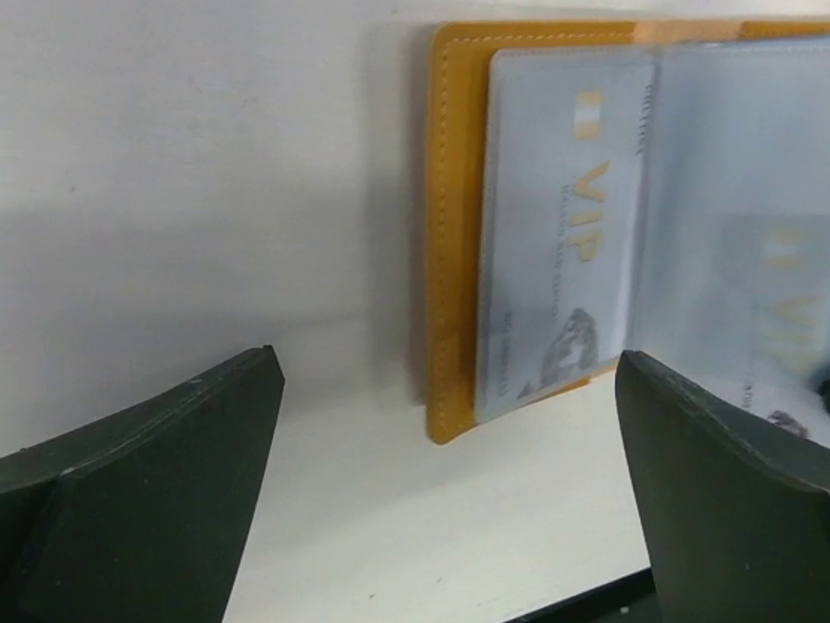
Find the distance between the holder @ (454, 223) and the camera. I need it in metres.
0.151 m
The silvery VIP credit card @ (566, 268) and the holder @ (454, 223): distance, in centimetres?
3.8 cm
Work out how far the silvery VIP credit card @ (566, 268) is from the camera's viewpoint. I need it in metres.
0.174 m
